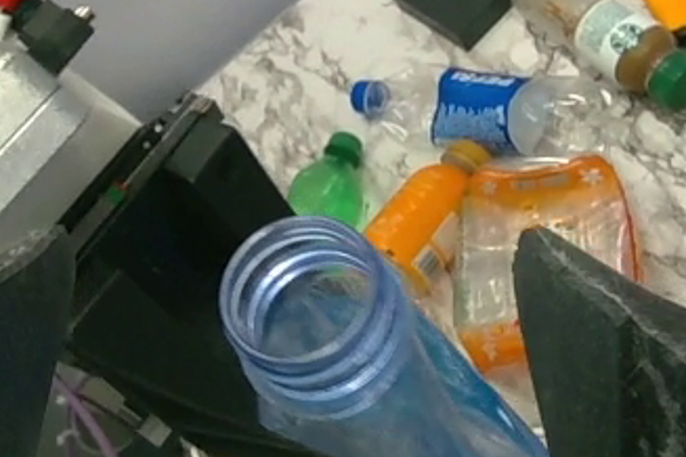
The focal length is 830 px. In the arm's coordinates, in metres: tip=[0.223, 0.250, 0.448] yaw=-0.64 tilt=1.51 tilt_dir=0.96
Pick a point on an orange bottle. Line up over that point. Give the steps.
Orange bottle: at (412, 231)
Spot straight below the gripper: (291, 245)
Error right in the image ≈ -0.110 m (as if seen from straight overhead; perspective puts the point's pixel right of the landing spot)
Error up in the image ≈ 0.221 m
Image right, in the arm's axes = (cos(yaw), sin(yaw)) = (cos(-0.64), sin(-0.64)) = (0.802, -0.597)
Image up, in the arm's axes = (-sin(yaw), cos(yaw)) = (0.597, 0.802)
Move = error right · image right + error up · image up = -0.110 · (0.802, -0.597) + 0.221 · (0.597, 0.802) = (0.044, 0.243) m
Target = tip + move = (0.223, 0.250) + (0.044, 0.243) = (0.267, 0.493) m
Length of the move = √(0.044² + 0.243²) = 0.247 m
Lined up before the move (within 0.02 m)? 0.247 ≥ 0.02, so no
